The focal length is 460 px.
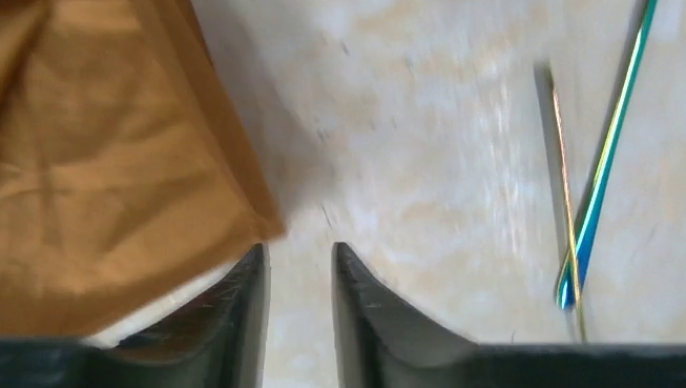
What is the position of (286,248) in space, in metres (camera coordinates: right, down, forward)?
(-0.030, 0.029, 0.239)

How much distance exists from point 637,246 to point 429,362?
0.211 m

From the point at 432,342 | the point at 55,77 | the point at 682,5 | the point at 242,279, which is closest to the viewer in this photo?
the point at 432,342

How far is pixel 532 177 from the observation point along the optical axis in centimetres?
21.8

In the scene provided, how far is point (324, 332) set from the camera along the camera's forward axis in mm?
250

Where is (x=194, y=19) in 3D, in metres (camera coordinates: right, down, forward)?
(-0.071, -0.083, 0.210)

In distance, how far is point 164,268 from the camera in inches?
9.68

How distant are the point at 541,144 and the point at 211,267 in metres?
0.177

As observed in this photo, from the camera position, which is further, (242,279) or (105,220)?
(105,220)

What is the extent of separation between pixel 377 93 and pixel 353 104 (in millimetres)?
12

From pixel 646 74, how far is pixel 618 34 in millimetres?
21

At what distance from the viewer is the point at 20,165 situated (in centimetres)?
23.7

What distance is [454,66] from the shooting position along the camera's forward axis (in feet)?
0.682

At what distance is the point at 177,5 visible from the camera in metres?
0.203

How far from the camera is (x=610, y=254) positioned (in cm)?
22.4

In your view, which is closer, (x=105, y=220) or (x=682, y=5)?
(x=682, y=5)

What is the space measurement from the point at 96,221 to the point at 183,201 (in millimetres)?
54

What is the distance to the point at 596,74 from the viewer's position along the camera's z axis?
0.669 ft

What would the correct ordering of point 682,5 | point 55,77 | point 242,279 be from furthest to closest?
point 55,77 > point 682,5 > point 242,279

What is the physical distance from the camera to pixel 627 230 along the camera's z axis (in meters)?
0.221

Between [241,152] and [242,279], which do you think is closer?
[242,279]

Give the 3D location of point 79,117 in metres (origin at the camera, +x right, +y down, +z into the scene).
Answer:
(-0.138, -0.040, 0.227)

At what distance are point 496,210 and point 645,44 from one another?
0.306 feet
